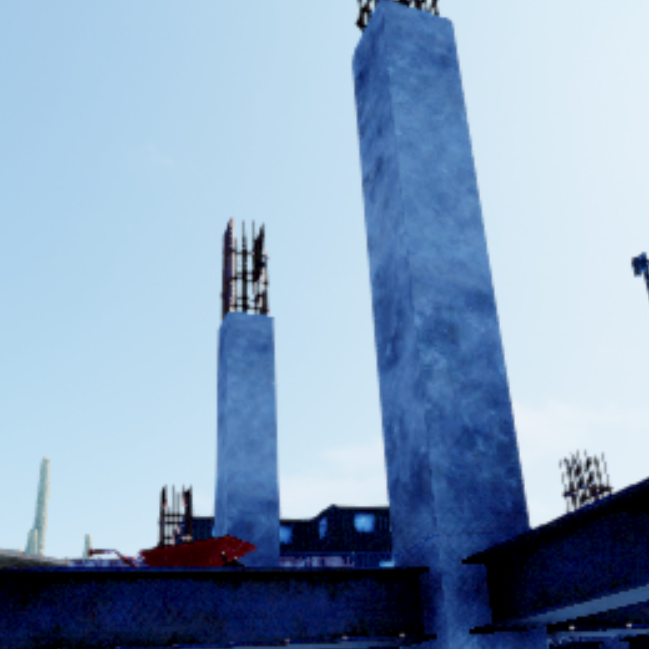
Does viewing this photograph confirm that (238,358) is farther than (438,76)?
Yes

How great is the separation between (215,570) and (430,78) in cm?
380

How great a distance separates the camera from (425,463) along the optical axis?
4.45 meters

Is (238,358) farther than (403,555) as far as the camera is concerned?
Yes

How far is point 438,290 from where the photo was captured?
499cm

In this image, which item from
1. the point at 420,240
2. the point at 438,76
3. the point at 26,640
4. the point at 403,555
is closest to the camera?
the point at 26,640

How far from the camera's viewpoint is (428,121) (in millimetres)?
5657

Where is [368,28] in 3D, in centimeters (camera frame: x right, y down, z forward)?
(37, -225, 627)

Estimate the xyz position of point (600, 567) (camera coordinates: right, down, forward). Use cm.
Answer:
(121, 107, 333)

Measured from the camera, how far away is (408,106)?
5657 mm

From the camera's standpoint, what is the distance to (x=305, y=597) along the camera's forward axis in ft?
13.5

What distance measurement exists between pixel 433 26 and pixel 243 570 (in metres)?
4.29

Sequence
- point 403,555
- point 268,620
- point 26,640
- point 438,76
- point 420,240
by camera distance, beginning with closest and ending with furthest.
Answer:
point 26,640, point 268,620, point 403,555, point 420,240, point 438,76

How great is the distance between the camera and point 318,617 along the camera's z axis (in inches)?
161

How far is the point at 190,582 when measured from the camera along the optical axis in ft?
13.0

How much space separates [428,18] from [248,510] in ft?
18.3

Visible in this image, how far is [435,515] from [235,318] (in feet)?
20.6

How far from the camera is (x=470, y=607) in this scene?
4.09m

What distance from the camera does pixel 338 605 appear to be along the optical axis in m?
4.15

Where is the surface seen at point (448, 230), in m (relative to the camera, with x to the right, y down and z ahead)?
(0.84, -0.60, 5.25)

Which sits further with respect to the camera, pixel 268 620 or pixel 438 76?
pixel 438 76

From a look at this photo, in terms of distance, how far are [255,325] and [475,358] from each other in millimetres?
5700

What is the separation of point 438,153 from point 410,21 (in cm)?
121
